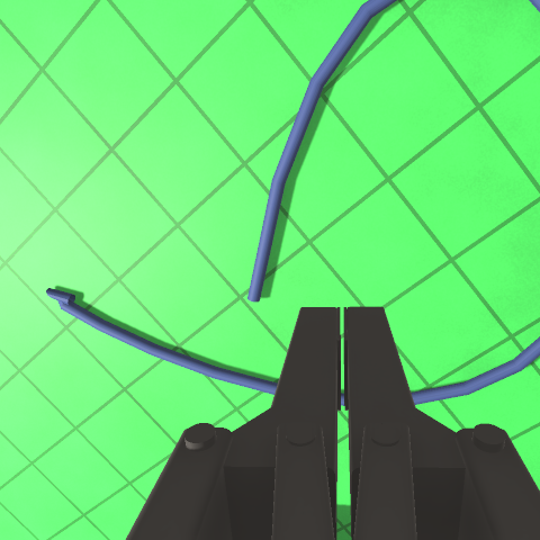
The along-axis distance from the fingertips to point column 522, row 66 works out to 2.5 inches.
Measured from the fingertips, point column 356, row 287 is 2.7 inches away.
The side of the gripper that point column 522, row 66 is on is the right.
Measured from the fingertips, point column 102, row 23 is 5.9 inches away.
